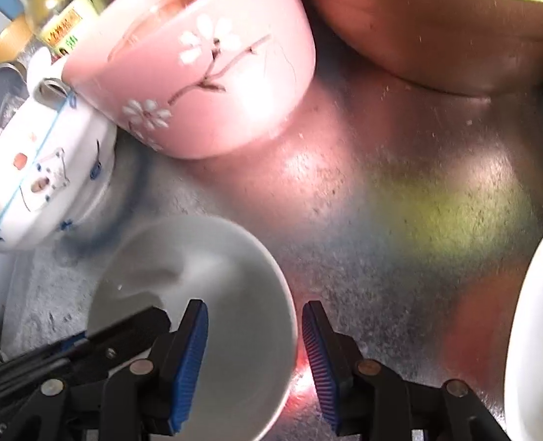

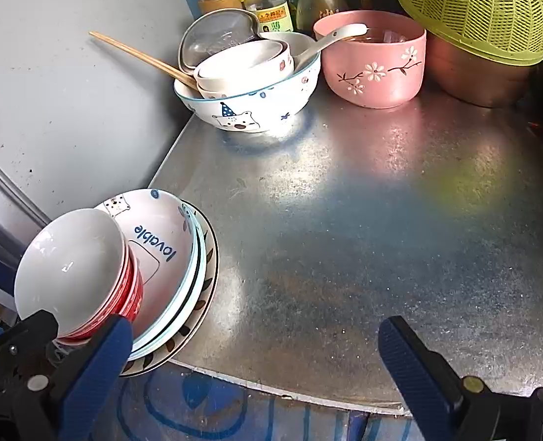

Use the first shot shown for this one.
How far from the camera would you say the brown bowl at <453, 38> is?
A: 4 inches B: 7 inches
A
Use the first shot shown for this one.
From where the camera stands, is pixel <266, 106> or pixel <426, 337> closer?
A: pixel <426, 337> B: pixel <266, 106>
A
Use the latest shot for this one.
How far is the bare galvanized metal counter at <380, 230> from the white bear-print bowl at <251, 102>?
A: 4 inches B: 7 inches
B
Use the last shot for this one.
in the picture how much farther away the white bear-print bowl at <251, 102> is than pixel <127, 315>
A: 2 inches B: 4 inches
B
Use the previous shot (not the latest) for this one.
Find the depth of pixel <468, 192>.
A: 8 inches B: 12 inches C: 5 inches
C
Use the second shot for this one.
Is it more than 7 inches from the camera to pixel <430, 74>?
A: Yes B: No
A
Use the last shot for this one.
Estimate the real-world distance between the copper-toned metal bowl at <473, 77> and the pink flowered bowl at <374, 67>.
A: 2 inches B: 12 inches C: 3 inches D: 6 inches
D
